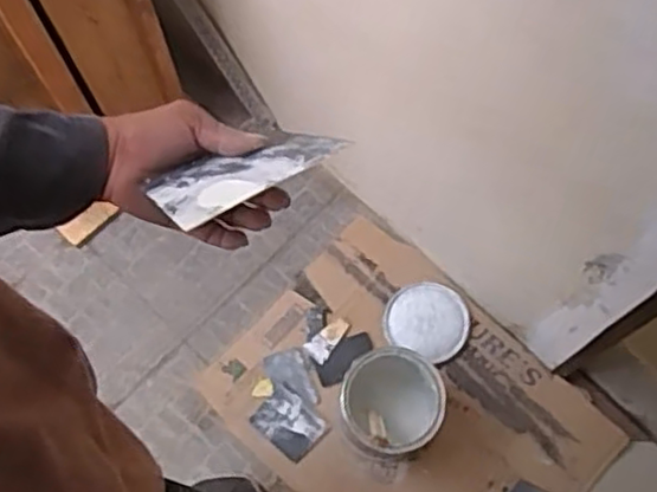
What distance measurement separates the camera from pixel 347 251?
5.428 feet

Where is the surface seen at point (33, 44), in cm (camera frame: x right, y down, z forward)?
(-41.9, -28.6, 117.8)

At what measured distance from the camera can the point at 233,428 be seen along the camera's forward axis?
1519 millimetres

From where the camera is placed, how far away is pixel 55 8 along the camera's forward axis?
47.09 inches

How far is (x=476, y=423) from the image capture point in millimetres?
1545

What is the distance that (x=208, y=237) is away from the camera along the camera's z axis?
2.146 ft

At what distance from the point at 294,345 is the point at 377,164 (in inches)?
15.28

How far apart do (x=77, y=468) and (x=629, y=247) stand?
81.8cm

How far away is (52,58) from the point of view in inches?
48.29

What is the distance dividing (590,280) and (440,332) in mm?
466

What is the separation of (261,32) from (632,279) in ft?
2.44

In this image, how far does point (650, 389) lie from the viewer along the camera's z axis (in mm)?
1567

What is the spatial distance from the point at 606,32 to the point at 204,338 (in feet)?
3.38

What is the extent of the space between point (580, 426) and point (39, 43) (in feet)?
3.79

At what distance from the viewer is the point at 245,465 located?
149.8 cm

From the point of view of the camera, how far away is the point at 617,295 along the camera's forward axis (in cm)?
113.0

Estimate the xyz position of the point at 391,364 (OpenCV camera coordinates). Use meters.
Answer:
(0.116, 0.220, 1.498)

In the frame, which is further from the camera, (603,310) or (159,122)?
(603,310)

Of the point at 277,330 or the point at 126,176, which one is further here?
the point at 277,330

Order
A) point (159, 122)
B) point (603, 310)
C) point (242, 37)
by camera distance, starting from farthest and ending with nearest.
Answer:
point (242, 37), point (603, 310), point (159, 122)

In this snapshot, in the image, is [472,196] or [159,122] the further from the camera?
[472,196]

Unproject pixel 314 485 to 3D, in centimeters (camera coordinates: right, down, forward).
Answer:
(-2.6, 43.7, 147.1)

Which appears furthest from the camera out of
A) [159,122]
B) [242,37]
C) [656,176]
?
[242,37]
